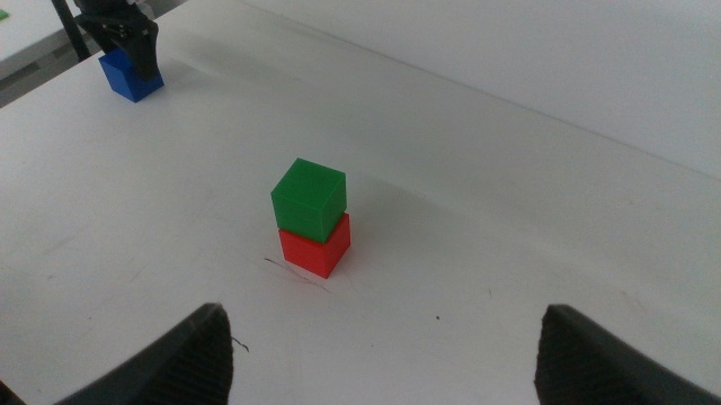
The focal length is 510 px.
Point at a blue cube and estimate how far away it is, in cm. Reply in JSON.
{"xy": [126, 82], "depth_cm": 66.1}
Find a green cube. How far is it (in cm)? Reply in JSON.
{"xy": [309, 191], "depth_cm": 45.0}
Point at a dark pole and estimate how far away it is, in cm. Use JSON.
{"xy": [65, 18], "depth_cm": 74.8}
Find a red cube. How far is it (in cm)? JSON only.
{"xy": [311, 254], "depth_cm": 49.5}
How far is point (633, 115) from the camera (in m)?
0.615
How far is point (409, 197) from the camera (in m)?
0.584
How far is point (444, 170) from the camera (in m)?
0.611
